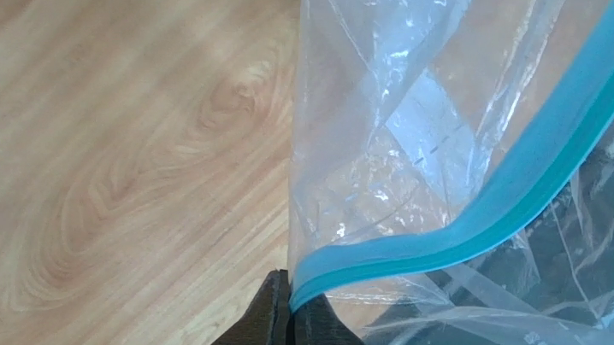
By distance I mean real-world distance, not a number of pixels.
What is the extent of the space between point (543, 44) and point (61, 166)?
284 mm

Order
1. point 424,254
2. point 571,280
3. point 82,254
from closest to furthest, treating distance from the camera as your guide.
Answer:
point 424,254, point 82,254, point 571,280

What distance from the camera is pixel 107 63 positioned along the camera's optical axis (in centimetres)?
25.7

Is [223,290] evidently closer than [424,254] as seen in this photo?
No

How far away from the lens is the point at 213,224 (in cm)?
29.3

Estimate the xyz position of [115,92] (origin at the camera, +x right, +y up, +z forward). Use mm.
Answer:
(-90, 37, 261)

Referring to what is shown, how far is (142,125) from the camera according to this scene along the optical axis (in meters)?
0.269

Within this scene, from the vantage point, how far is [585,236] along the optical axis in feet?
1.367

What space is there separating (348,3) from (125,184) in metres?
0.148

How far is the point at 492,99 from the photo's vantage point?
34.0 centimetres

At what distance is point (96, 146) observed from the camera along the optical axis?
262 millimetres

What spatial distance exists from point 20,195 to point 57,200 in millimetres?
16

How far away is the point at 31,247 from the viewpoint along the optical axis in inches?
10.19

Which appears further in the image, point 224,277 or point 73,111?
point 224,277

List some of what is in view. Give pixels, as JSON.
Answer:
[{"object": "teal zipper", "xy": [563, 121]}]

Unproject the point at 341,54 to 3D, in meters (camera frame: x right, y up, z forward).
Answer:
(0.018, 0.062, 0.302)

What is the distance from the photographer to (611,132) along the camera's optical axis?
15.87 inches

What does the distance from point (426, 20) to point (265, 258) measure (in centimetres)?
16.0
